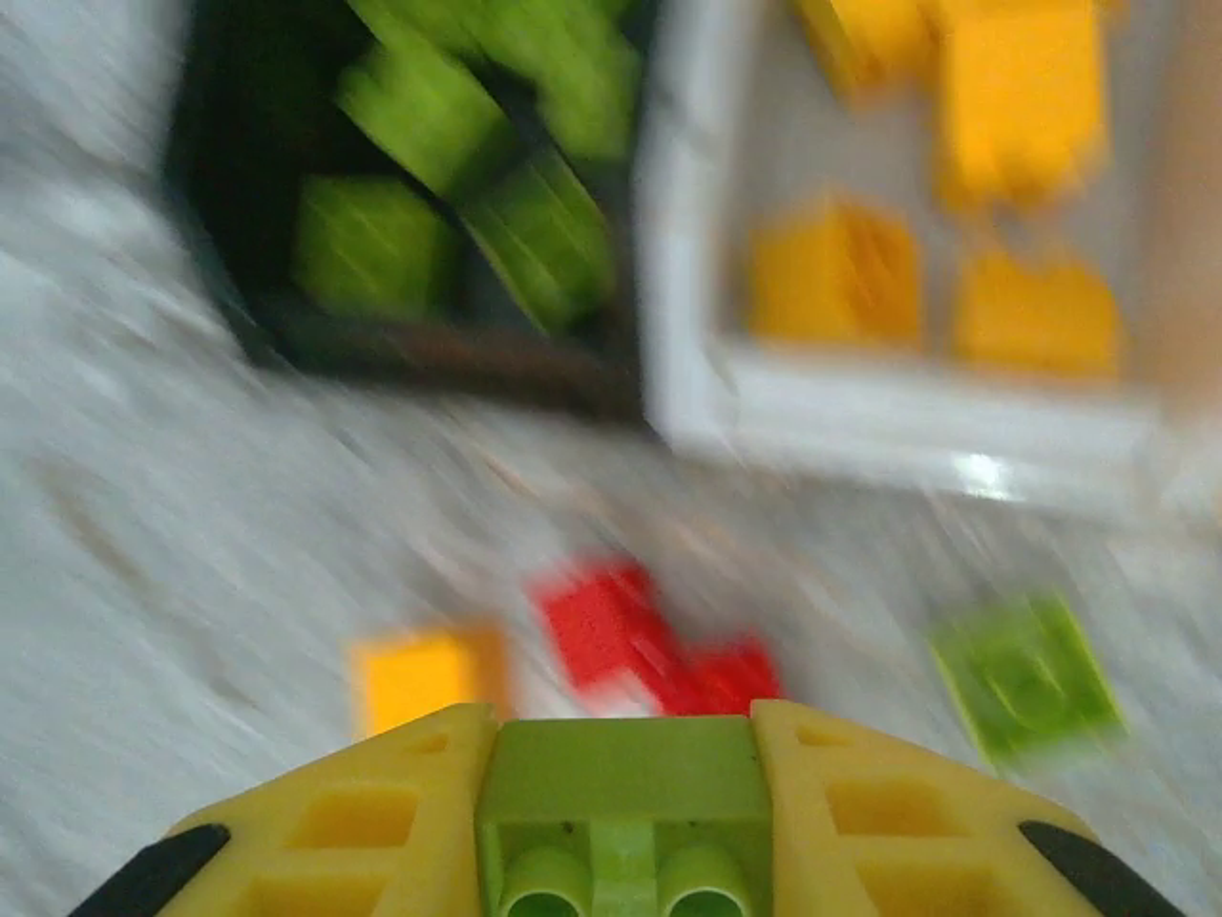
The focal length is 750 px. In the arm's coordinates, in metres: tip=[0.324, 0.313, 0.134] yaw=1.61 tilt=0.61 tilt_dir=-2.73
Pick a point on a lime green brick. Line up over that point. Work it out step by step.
Lime green brick: pixel (623, 816)
Going straight down, the gripper lands at: (622, 741)
Error right in the image ≈ 0.006 m
Error up in the image ≈ -0.001 m
Image right, in the arm's axes = (cos(yaw), sin(yaw)) = (cos(1.61), sin(1.61)) = (-0.039, 0.999)
Image up, in the arm's axes = (-sin(yaw), cos(yaw)) = (-0.999, -0.039)
Move = error right * image right + error up * image up = 0.006 * (-0.039, 0.999) + (-0.001) * (-0.999, -0.039) = (0.001, 0.006) m
Target = tip + move = (0.324, 0.313) + (0.001, 0.006) = (0.325, 0.319) m
Length of the move = sqrt(0.001^2 + 0.006^2) = 0.006 m
Lined up before moving (within 0.02 m)? 0.006 < 0.02, so yes
